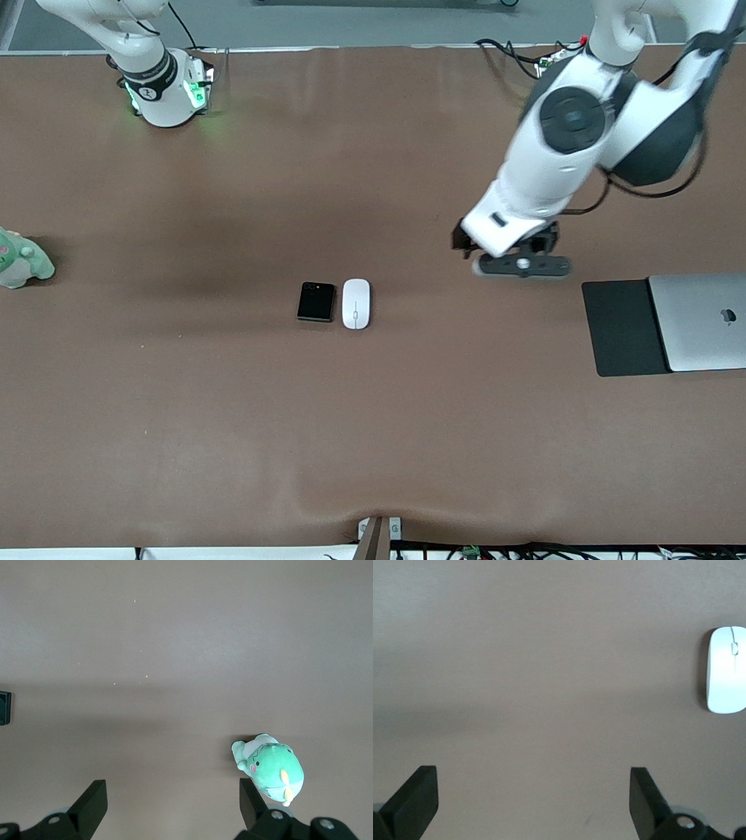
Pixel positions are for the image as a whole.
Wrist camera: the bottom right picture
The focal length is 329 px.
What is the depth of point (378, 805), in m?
0.450
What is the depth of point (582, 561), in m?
0.404
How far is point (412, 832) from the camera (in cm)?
12.5
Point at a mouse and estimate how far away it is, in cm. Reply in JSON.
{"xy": [729, 668], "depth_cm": 39.8}
